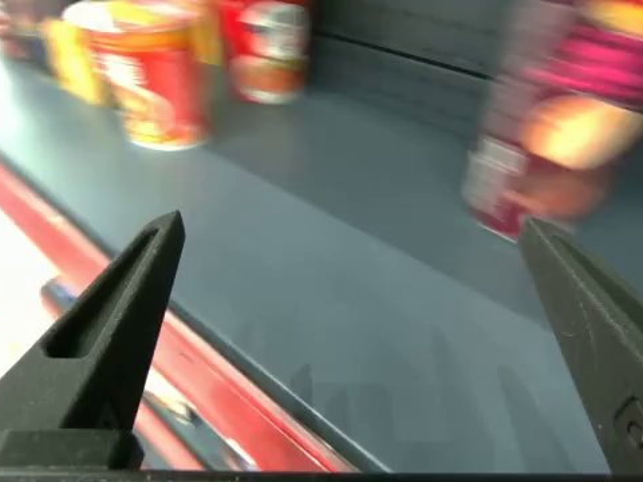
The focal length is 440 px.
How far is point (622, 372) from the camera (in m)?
0.080
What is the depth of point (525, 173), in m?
0.283
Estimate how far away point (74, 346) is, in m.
0.081
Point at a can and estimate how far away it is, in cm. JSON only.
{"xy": [267, 24], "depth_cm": 42.3}
